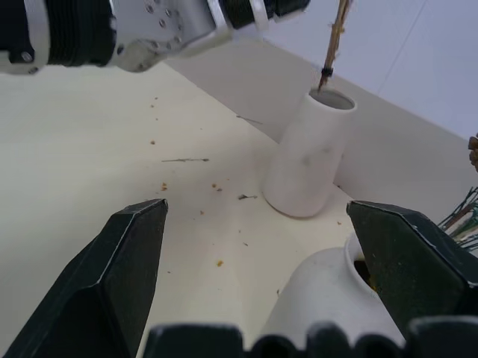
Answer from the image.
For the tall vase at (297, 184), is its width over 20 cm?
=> no
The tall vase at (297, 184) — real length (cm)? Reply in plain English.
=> Measured along its longest side, the tall vase at (297, 184) is about 14.5 cm.
